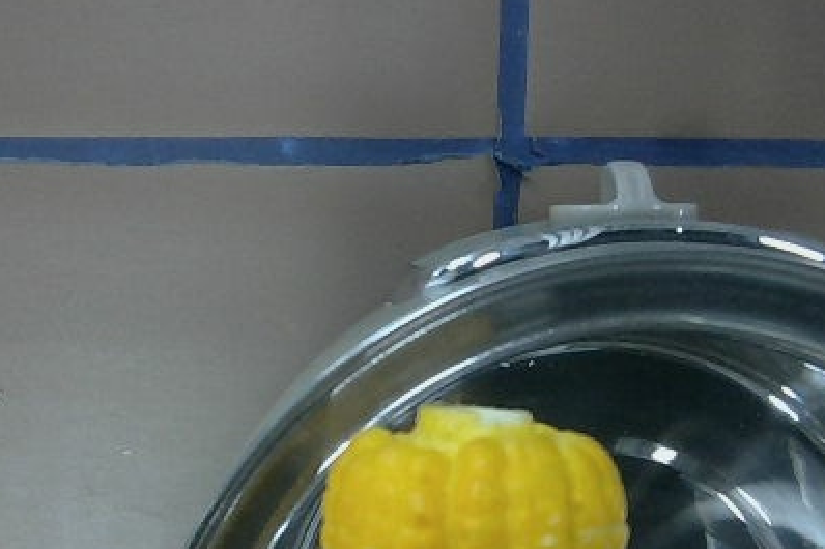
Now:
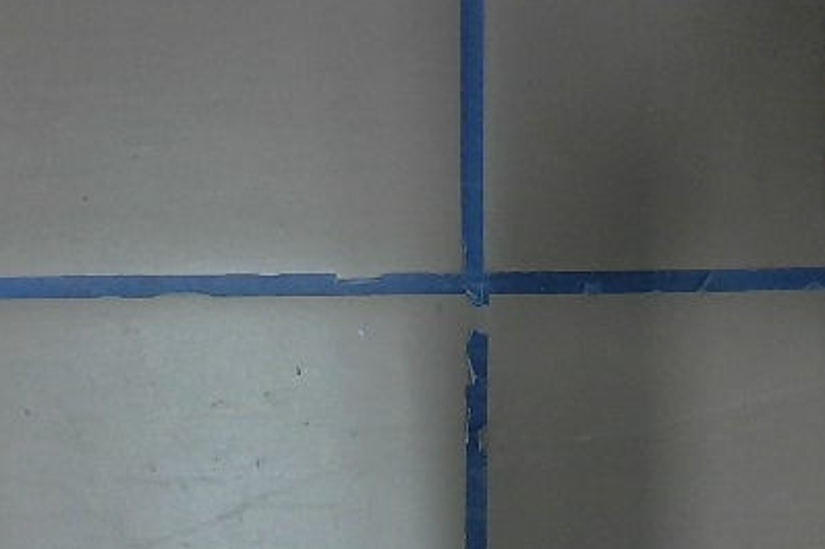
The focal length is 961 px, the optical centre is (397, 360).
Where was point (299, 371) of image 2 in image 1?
out of view
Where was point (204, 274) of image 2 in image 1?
out of view
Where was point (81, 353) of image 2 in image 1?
out of view
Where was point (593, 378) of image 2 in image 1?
out of view
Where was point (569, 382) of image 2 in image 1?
out of view
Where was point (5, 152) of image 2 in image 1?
out of view
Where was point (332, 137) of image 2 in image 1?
out of view
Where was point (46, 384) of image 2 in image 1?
out of view
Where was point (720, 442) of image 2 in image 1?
out of view
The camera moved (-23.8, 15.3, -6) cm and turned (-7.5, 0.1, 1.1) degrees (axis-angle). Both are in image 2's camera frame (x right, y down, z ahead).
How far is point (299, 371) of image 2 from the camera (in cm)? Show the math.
In image 1: out of view, so can't triangulate
Estimated depth ≈ 43.8 cm
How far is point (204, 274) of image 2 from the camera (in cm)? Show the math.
In image 1: out of view, so can't triangulate
Estimated depth ≈ 43.0 cm
